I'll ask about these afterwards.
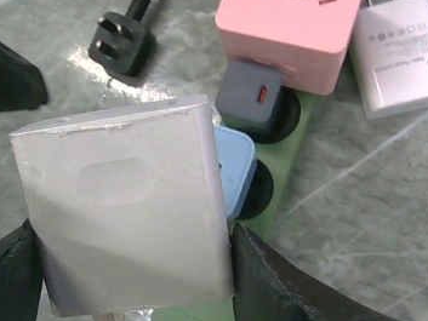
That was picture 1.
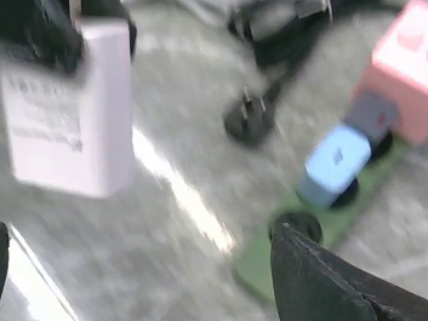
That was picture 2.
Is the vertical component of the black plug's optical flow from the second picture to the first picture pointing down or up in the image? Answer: Up.
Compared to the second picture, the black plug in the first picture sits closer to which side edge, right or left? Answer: Left.
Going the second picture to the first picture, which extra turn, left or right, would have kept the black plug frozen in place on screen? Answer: Left.
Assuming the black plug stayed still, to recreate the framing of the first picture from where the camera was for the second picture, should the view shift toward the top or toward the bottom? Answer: Toward the bottom.
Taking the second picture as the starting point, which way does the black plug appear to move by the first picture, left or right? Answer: Left.
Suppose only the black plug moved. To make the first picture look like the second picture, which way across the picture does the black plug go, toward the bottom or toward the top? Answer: Toward the bottom.
